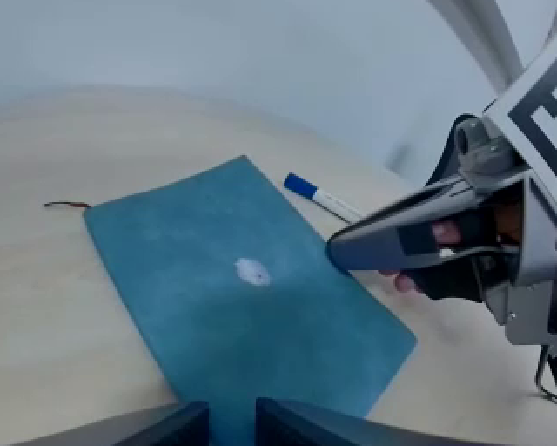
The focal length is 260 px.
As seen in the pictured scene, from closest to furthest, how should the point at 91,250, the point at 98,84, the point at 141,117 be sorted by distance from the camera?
1. the point at 91,250
2. the point at 141,117
3. the point at 98,84

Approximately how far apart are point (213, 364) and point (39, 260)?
0.129 m

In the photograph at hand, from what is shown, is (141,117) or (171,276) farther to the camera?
(141,117)

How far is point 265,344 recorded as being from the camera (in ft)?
0.427

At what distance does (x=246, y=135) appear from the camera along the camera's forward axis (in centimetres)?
45.0

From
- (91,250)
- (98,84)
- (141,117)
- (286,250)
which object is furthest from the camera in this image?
(98,84)

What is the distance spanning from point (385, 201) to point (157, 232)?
363 mm

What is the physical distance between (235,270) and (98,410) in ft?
0.362

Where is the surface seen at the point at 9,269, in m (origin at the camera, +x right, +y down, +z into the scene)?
(-0.162, 0.021, 0.109)

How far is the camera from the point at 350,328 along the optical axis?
0.532ft

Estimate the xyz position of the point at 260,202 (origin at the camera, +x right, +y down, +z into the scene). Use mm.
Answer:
(-16, -18, 236)

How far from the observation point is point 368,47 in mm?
859

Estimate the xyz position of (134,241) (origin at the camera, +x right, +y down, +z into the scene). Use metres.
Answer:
(-0.093, 0.009, 0.155)

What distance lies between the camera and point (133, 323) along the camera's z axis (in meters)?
0.116

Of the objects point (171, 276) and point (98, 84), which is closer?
point (171, 276)

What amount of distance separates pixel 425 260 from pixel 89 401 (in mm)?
187

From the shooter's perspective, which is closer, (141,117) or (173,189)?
(173,189)

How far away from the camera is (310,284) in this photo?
17.9 cm

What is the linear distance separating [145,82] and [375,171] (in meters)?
0.576

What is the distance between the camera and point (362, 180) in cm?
47.1

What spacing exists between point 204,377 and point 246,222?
126 millimetres

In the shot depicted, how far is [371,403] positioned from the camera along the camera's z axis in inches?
4.96

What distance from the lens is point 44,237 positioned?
0.138 metres
